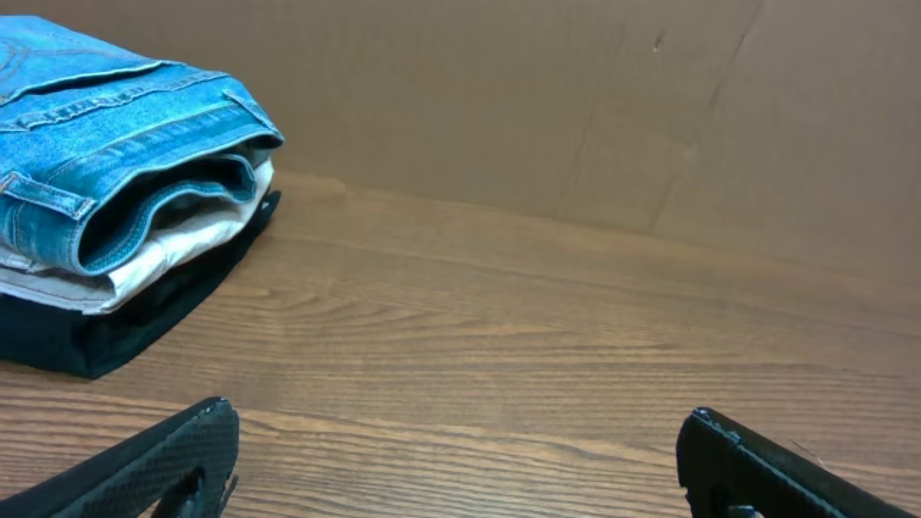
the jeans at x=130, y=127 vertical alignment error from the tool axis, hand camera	up by 2 cm
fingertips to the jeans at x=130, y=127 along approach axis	22 cm
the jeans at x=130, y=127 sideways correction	left by 20 cm
